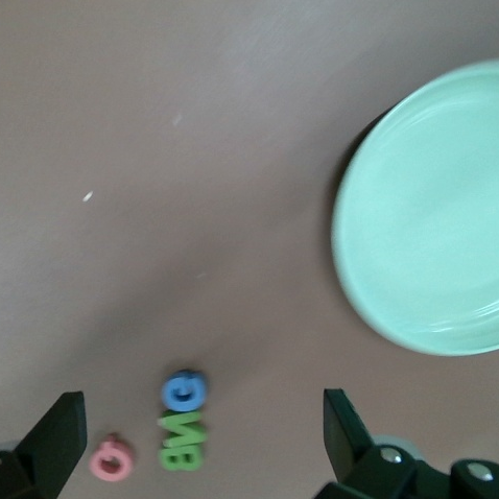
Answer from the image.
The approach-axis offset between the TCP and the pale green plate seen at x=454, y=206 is 13 cm.
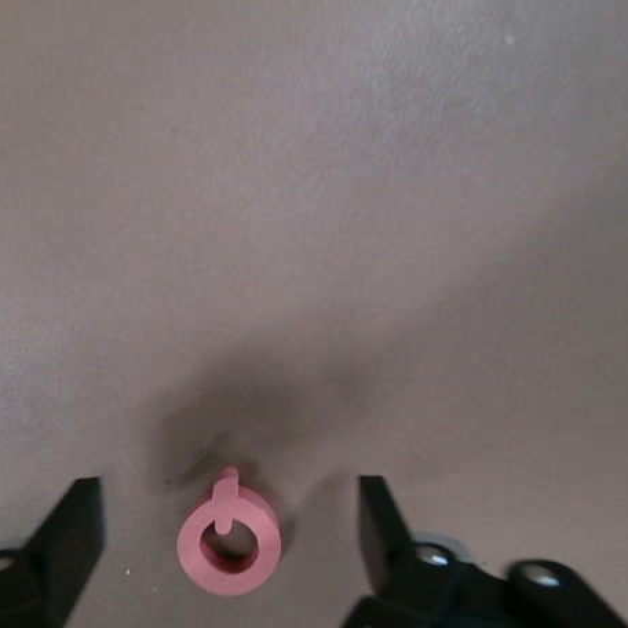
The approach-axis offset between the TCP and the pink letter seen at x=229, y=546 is 1 cm.
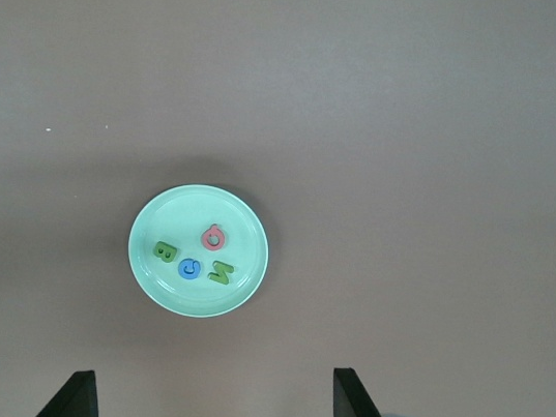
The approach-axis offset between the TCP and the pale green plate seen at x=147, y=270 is 43 cm.
